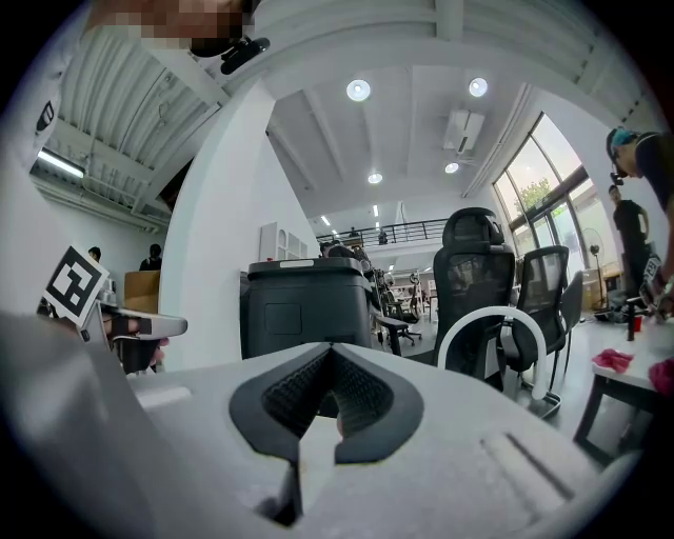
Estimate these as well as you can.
How far apart are the point at (281, 345) and the point at (356, 263) in real space, point to point, in centimetres? A rough figure will do. Tell me briefly.
Answer:
About 43 cm.
What's the camera's distance to the point at (454, 358), in centimetres? A rough figure will do. Tell me briefly.
Answer:
Roughly 49 cm from the viewpoint.
What is the distance between the camera and the point at (281, 345), in centimetres? A rough figure will do. Answer in a sentence.
Answer:
The depth is 57 cm.
Is the point at (356, 263) more than 90 cm from where the picture was taken?
Answer:
No.
How far off is the point at (233, 316) from whoever took this picture, in centimetres? A rough figure will do. Tell me briefly.
Answer:
Around 54 cm.
Seen from the camera, which is farther off, the point at (251, 343) or the point at (214, 378)? Tell me briefly.
Answer:
The point at (251, 343).
Could you work out the distance between the point at (251, 343) and the point at (417, 334), in centimetres? A rough figure will do. Tell me briefly.
Answer:
Looks like 289 cm.
